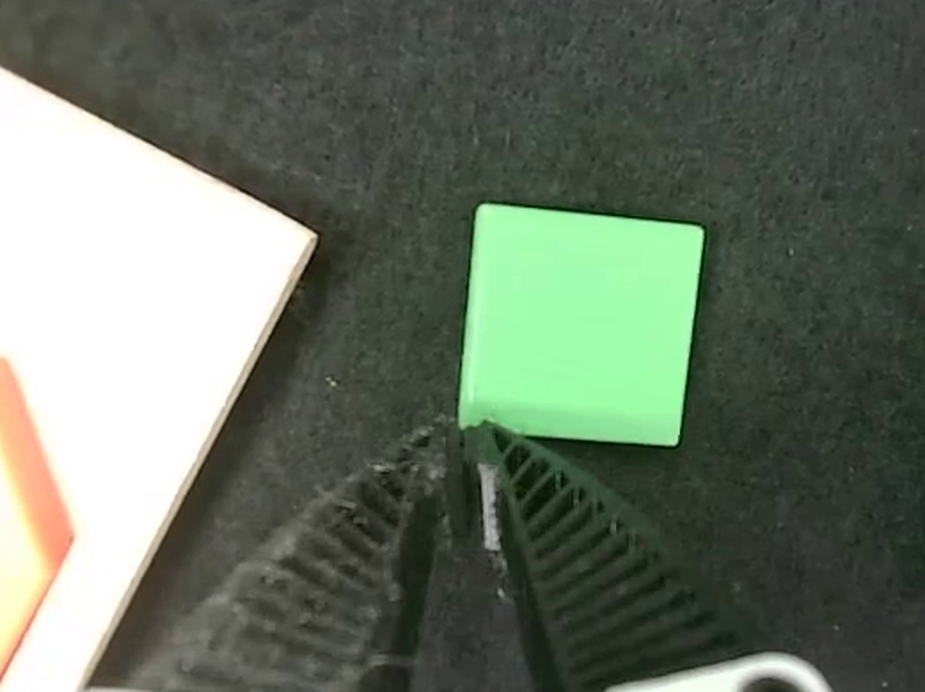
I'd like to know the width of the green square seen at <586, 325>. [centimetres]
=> 4 cm
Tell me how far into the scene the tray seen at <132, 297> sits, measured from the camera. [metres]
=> 0.13 m.
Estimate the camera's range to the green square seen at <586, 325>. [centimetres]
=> 13 cm or so.
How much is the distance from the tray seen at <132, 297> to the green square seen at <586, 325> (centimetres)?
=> About 7 cm, straight-line.
